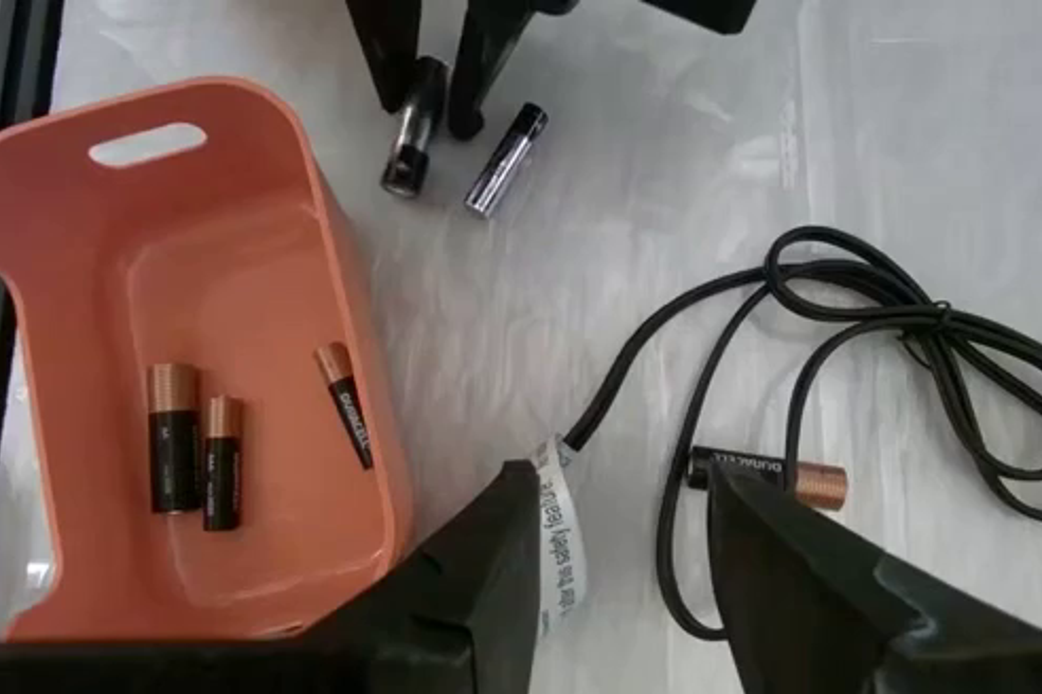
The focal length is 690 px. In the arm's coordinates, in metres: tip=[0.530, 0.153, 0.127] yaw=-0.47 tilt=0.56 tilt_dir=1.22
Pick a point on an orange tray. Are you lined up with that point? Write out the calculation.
Orange tray: pixel (58, 252)
Going straight down, the gripper lands at: (633, 509)
Error right in the image ≈ -0.181 m
Error up in the image ≈ 0.078 m
Image right, in the arm's axes = (cos(yaw), sin(yaw)) = (cos(-0.47), sin(-0.47)) = (0.892, -0.453)
Image up, in the arm's axes = (-sin(yaw), cos(yaw)) = (0.453, 0.892)
Move = error right × image right + error up × image up = -0.181 × (0.892, -0.453) + 0.078 × (0.453, 0.892) = (-0.126, 0.152) m
New position = tip + move = (0.530, 0.153) + (-0.126, 0.152) = (0.404, 0.305) m
Length of the move = √((-0.126)² + 0.152²) = 0.197 m
Lined up (within 0.02 m)? 0.197 ≥ 0.02, so no
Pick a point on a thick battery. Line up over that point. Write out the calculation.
Thick battery: pixel (411, 128)
Going straight down, the gripper lands at: (633, 509)
Error right in the image ≈ -0.076 m
Error up in the image ≈ 0.133 m
Image right, in the arm's axes = (cos(yaw), sin(yaw)) = (cos(-0.47), sin(-0.47)) = (0.892, -0.453)
Image up, in the arm's axes = (-sin(yaw), cos(yaw)) = (0.453, 0.892)
Move = error right × image right + error up × image up = -0.076 × (0.892, -0.453) + 0.133 × (0.453, 0.892) = (-0.008, 0.153) m
New position = tip + move = (0.530, 0.153) + (-0.008, 0.153) = (0.522, 0.306) m
Length of the move = √((-0.008)² + 0.153²) = 0.153 m
Lined up to begin with (within 0.02 m)? 0.153 ≥ 0.02, so no
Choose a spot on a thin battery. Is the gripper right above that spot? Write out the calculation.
Thin battery: pixel (500, 157)
Going straight down, the gripper lands at: (633, 509)
Error right in the image ≈ -0.045 m
Error up in the image ≈ 0.121 m
Image right, in the arm's axes = (cos(yaw), sin(yaw)) = (cos(-0.47), sin(-0.47)) = (0.892, -0.453)
Image up, in the arm's axes = (-sin(yaw), cos(yaw)) = (0.453, 0.892)
Move = error right × image right + error up × image up = -0.045 × (0.892, -0.453) + 0.121 × (0.453, 0.892) = (0.015, 0.128) m
New position = tip + move = (0.530, 0.153) + (0.015, 0.128) = (0.545, 0.281) m
Length of the move = √(0.015² + 0.128²) = 0.129 m
Lined up (within 0.02 m)? 0.129 ≥ 0.02, so no
